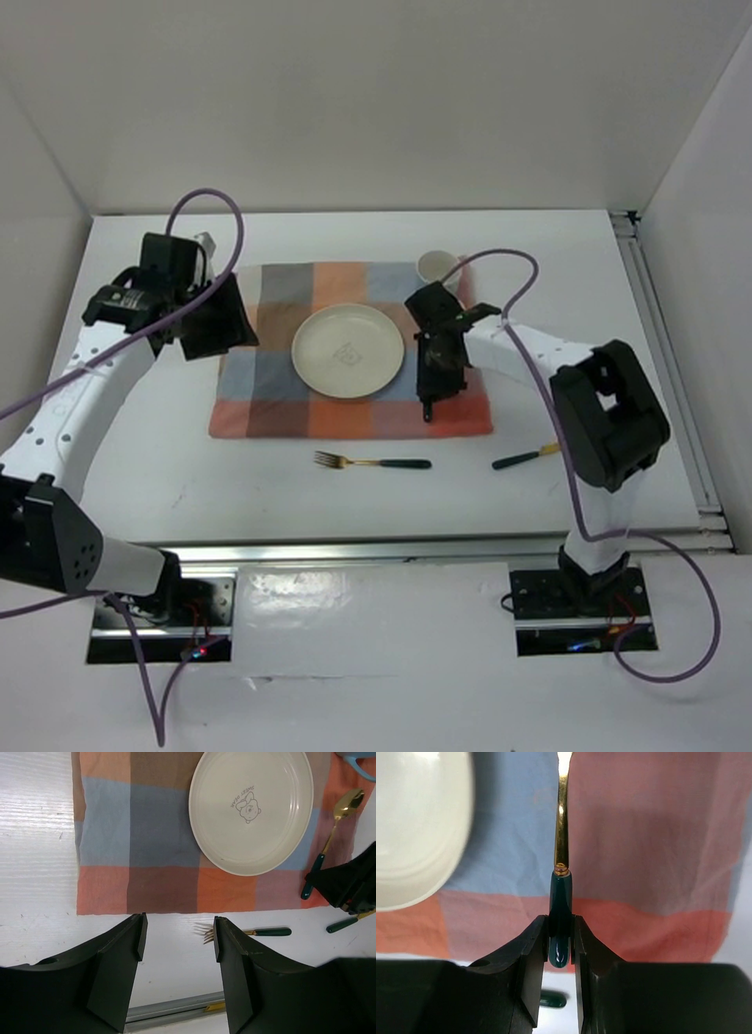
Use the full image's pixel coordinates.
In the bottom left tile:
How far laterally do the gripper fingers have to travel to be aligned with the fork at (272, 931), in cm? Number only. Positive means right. 16.2
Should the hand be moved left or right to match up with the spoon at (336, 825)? right
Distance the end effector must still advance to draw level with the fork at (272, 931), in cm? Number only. 13.7
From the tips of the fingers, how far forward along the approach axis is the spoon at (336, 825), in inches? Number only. 10.5
